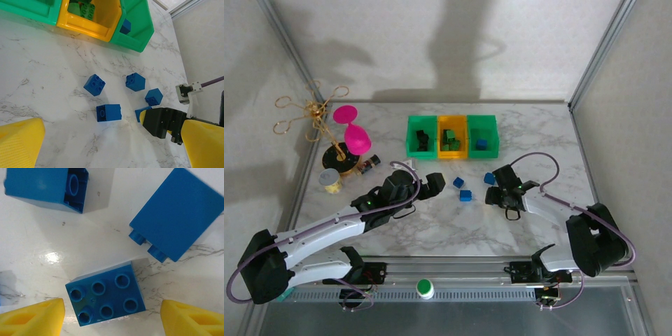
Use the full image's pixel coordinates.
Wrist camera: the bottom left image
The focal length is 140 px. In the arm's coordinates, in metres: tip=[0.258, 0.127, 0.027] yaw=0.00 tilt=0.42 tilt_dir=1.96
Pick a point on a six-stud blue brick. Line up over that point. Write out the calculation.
Six-stud blue brick: pixel (107, 299)
Where the gripper would land: (112, 306)
Offset right in the image ≈ -0.003 m
Offset up in the image ≈ 0.007 m
Image right, in the arm's axes = (cos(yaw), sin(yaw)) = (cos(0.00), sin(0.00)) = (1.000, 0.000)
Image up, in the arm's axes = (-sin(yaw), cos(yaw)) = (0.000, 1.000)
Move = offset right * image right + offset up * image up = -0.003 * (1.000, 0.000) + 0.007 * (0.000, 1.000) = (-0.003, 0.007) m
Goal = tip + move = (0.258, 0.127) + (-0.003, 0.007) = (0.255, 0.134) m
Distance to move = sqrt((-0.003)^2 + 0.007^2) = 0.008 m
Lined up before the move (within 0.02 m)? 0.008 < 0.02, so yes
